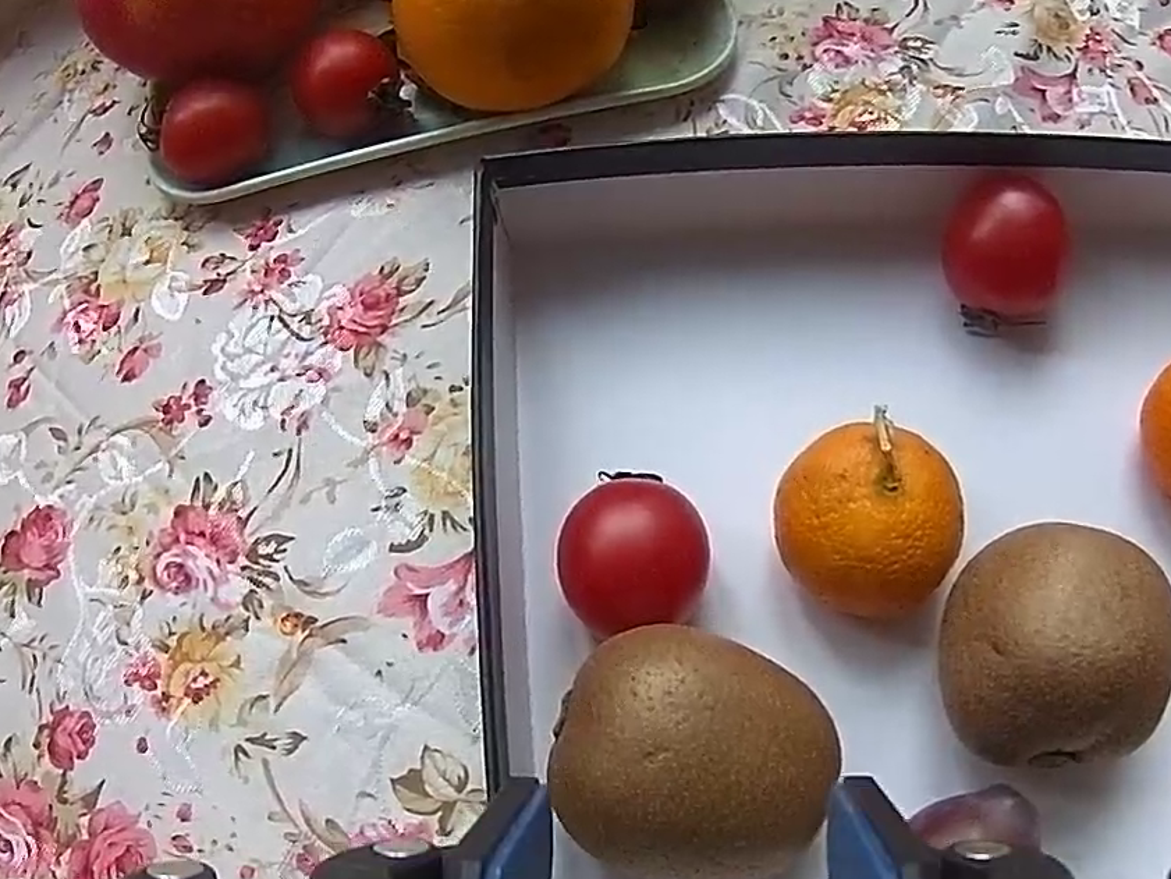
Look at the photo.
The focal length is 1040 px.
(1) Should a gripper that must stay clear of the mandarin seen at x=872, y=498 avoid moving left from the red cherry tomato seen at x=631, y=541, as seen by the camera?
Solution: no
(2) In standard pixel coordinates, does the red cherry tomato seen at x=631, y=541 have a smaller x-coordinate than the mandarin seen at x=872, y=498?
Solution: yes
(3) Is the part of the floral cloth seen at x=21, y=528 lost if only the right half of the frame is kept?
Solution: yes
